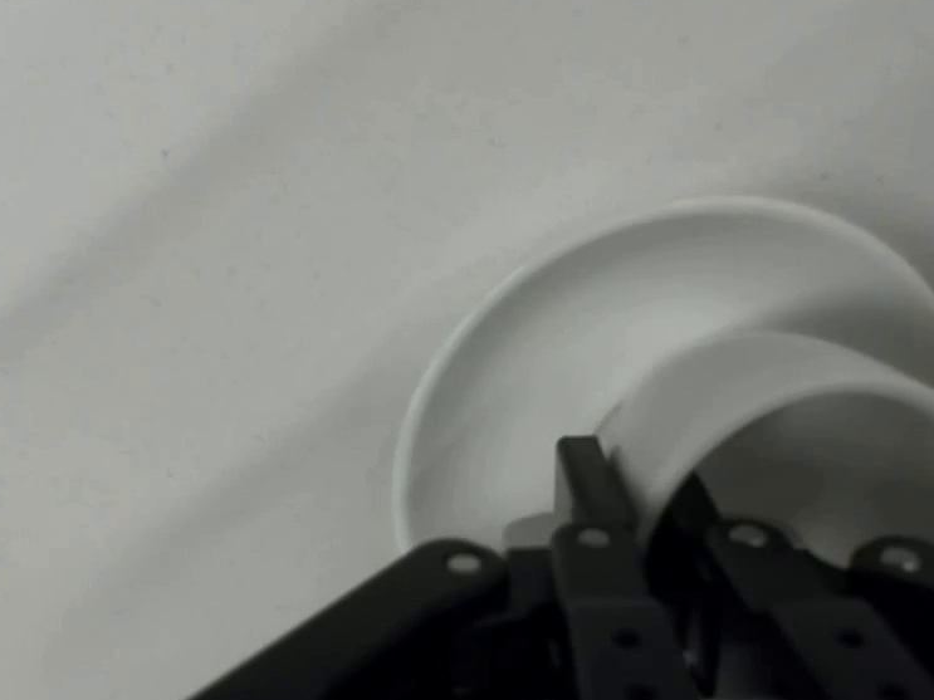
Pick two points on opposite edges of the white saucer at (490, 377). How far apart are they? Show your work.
Physical size ≈ 10.4 cm
Edge pixels: (404, 427), (920, 278)
Apparent size = √((920 - 404)² + (427 - 278)²) = 537 px
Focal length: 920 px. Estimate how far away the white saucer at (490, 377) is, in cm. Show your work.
Depth = focal length × physical size / apparent size = 920 × 10.4 / 537 = 17.8 cm
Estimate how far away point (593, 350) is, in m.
0.19
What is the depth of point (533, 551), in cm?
13.5
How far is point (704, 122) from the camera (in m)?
0.18
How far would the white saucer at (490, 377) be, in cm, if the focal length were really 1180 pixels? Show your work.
Depth = focal length × physical size / apparent size = 1180 × 10.4 / 537 = 22.9 cm
